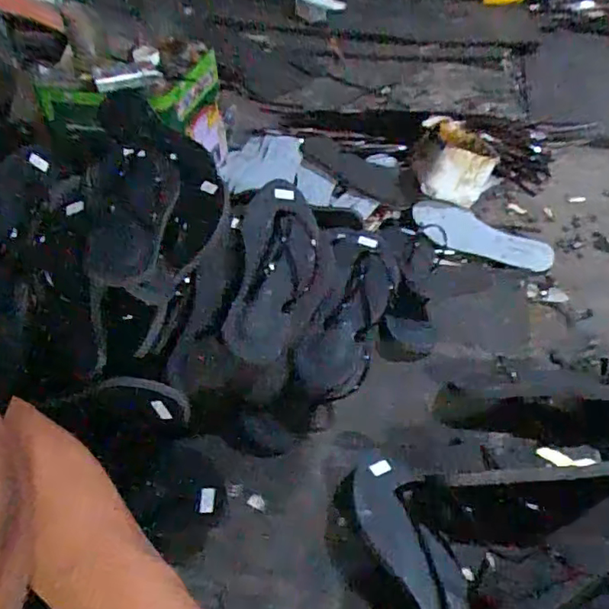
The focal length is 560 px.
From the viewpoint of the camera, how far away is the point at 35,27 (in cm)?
119.3

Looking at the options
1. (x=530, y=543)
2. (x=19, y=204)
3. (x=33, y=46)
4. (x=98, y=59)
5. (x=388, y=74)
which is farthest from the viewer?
(x=388, y=74)

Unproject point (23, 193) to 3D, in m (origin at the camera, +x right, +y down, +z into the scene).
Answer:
(-0.330, -0.130, 0.655)

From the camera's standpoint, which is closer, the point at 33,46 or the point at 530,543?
the point at 530,543

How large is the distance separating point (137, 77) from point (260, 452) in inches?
24.07

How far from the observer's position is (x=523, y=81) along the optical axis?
52.91 inches

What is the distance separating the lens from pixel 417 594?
0.525 metres

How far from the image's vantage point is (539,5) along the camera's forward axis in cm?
150.3

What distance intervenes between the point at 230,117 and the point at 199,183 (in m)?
0.648

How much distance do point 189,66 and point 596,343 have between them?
0.788m

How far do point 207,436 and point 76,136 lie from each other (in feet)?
1.975

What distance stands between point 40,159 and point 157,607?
604 mm

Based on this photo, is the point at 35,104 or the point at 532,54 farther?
the point at 532,54

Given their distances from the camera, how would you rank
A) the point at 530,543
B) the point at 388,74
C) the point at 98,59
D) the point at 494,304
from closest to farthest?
1. the point at 530,543
2. the point at 494,304
3. the point at 98,59
4. the point at 388,74

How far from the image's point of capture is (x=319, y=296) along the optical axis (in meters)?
0.685

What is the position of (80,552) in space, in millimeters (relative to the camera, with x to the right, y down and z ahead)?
(-130, 144, 323)

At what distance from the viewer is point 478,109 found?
4.353 feet

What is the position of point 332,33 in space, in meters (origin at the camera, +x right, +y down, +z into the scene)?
(0.085, -0.826, 1.698)

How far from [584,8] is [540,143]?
0.663 meters

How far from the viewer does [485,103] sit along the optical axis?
4.294 feet

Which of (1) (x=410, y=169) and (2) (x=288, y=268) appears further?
(1) (x=410, y=169)

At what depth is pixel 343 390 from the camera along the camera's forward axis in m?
0.669

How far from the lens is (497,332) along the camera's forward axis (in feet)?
2.568
